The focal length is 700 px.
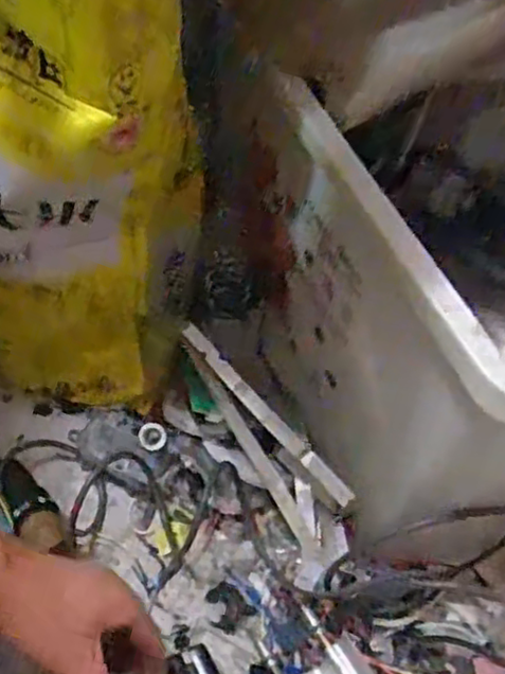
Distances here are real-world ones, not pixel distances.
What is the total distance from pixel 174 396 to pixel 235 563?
16.7cm

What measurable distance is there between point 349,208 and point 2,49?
24.1 centimetres

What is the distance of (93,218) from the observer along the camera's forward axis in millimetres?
513

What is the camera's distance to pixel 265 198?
20.54 inches

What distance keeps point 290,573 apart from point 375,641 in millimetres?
90

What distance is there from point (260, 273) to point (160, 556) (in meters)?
0.264

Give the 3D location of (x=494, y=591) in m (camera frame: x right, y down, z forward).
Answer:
(0.211, 0.226, 0.631)

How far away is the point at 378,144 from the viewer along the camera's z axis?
559mm

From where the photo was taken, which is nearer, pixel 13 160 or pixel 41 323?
pixel 13 160

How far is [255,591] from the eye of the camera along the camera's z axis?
60.9 cm

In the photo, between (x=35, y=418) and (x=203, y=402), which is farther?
(x=35, y=418)

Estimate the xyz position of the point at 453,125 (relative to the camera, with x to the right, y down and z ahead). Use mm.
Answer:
(134, -141, 535)

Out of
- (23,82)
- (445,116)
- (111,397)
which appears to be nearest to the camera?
(23,82)

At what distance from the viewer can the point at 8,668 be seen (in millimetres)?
506

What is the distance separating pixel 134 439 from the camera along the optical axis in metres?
0.647

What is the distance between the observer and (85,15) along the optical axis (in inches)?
15.58

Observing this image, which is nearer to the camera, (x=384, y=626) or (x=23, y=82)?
(x=23, y=82)

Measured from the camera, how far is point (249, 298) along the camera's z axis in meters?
0.599

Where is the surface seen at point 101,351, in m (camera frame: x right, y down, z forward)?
(-0.141, 0.014, 0.643)

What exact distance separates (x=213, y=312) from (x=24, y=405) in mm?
234

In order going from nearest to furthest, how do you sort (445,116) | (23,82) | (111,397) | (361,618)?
(23,82), (445,116), (361,618), (111,397)

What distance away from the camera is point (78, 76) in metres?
0.436

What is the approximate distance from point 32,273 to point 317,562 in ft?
1.125
